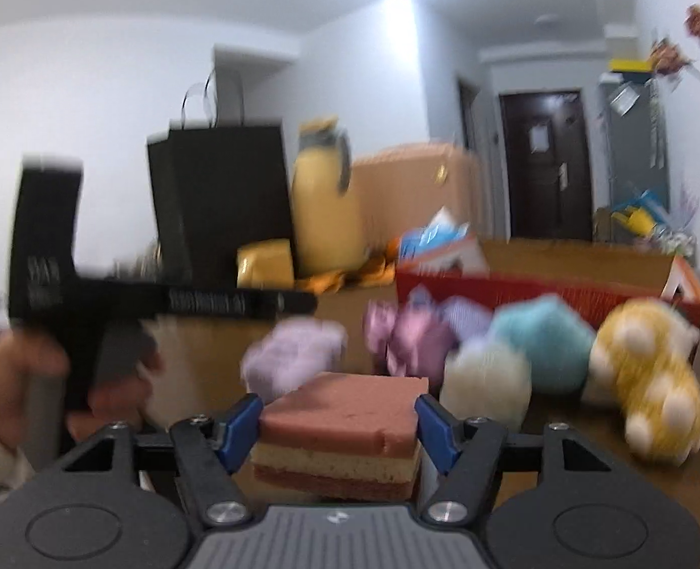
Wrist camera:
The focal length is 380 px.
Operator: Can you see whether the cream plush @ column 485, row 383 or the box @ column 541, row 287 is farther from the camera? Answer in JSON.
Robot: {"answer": "box"}
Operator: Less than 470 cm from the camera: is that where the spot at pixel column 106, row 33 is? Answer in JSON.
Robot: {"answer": true}
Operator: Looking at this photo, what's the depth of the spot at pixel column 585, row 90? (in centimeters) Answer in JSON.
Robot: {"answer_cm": 353.8}
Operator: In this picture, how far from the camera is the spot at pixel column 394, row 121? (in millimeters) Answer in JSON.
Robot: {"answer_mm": 2986}
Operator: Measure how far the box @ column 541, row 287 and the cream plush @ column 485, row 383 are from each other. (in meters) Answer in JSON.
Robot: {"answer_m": 0.152}
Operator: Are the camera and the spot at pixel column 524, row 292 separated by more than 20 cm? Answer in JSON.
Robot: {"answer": true}
